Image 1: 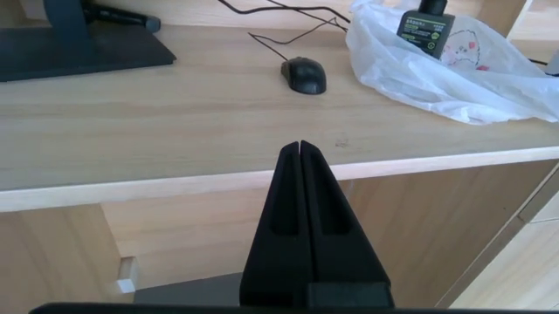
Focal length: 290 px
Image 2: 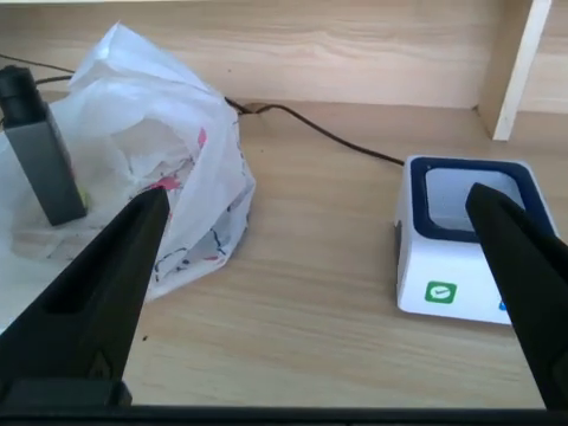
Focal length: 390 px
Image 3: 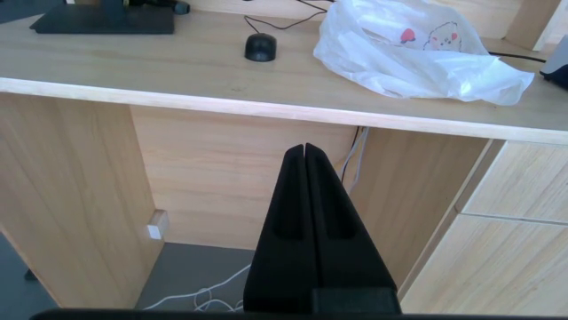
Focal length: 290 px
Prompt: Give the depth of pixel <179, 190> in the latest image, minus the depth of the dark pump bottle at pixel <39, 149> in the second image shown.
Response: 78.1 cm

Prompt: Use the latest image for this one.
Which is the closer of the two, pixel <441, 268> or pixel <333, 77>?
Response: pixel <333, 77>

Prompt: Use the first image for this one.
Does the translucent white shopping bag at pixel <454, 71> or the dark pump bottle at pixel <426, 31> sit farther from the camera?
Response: the dark pump bottle

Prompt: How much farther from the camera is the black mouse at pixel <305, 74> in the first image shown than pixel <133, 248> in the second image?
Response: 28.1 cm

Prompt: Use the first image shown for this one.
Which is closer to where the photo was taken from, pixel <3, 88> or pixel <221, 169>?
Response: pixel <221, 169>

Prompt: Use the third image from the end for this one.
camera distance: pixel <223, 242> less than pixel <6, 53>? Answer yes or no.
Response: no

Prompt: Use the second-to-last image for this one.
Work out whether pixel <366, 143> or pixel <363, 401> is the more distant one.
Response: pixel <366, 143>

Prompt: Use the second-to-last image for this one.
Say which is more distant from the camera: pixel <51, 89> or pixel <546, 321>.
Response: pixel <51, 89>

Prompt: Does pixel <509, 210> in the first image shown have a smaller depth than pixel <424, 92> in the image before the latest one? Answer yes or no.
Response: yes

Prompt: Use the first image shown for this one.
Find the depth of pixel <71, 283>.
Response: about 61.3 cm

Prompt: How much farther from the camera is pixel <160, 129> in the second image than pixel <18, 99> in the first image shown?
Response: 9.2 cm

